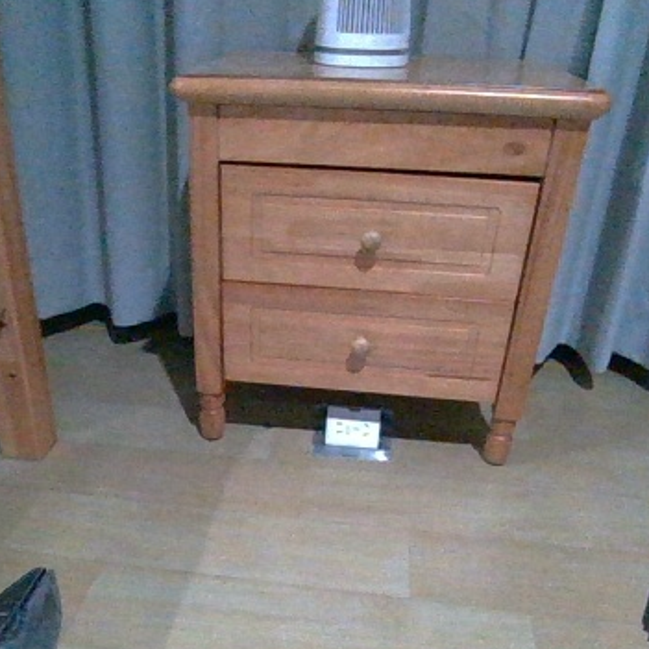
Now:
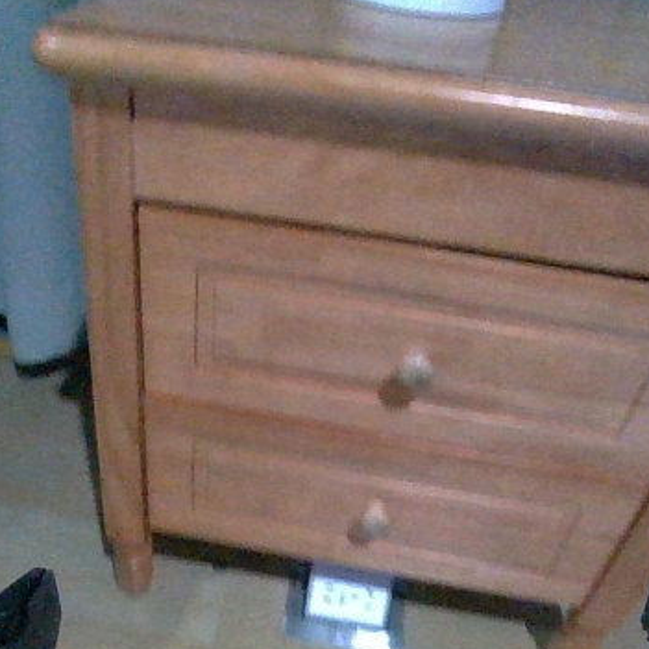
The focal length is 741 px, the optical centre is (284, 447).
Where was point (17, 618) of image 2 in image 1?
on the gripper
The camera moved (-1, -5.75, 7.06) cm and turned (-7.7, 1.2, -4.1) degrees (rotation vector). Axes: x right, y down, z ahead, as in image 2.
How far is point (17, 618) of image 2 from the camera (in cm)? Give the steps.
Same point in image 1: it moves with the camera, so can't triangulate
Depth ≈ 8.8 cm
